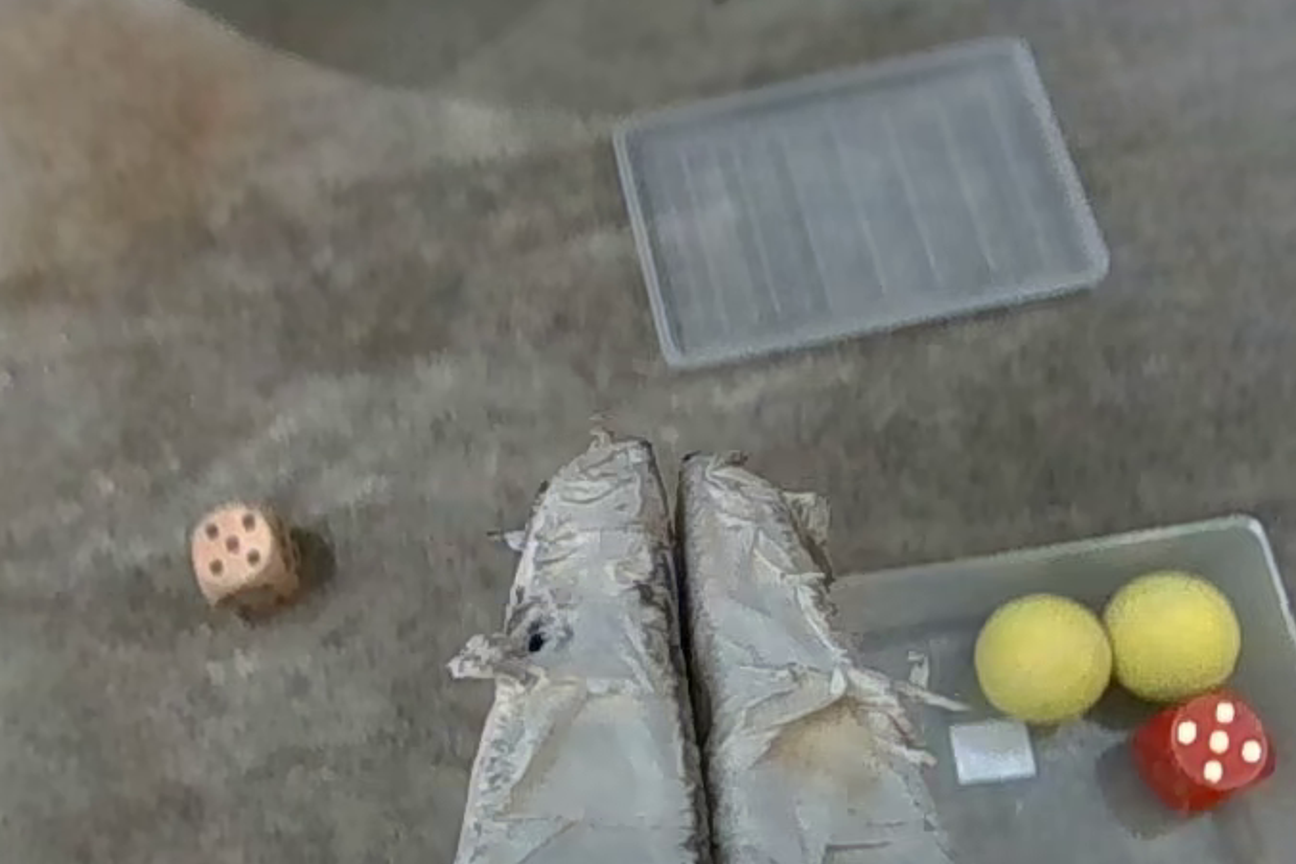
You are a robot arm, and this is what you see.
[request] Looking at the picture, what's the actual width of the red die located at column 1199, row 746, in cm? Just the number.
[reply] 6.0
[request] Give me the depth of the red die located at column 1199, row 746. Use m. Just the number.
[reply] 0.599
